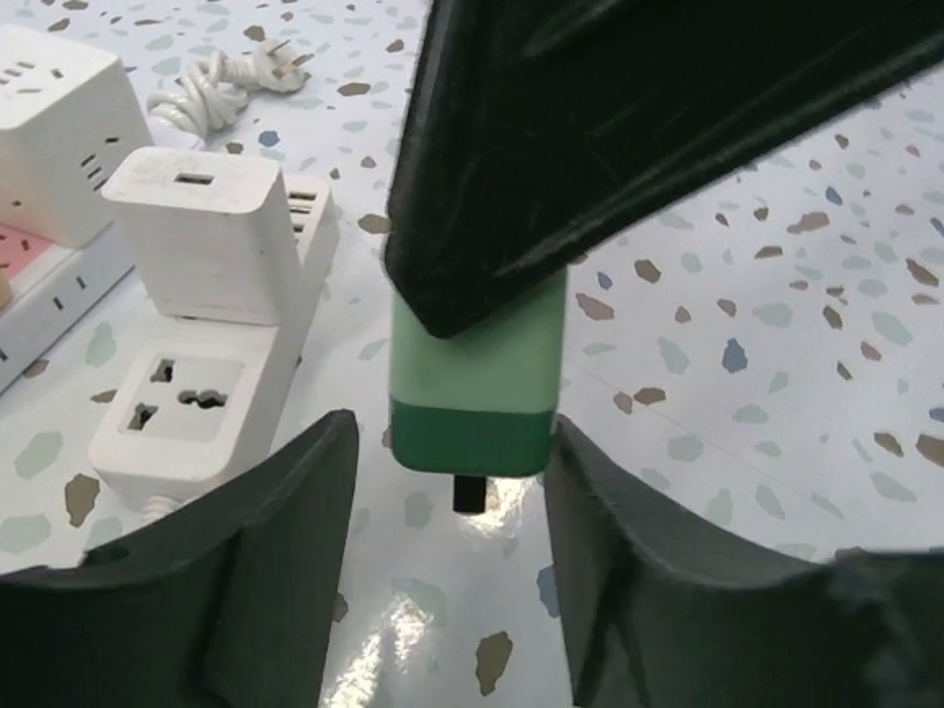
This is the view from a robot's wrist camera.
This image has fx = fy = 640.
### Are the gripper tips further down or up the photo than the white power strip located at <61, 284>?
down

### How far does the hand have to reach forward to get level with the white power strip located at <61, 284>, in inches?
4.2

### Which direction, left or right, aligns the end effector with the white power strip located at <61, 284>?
left

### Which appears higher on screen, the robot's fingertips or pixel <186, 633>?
the robot's fingertips

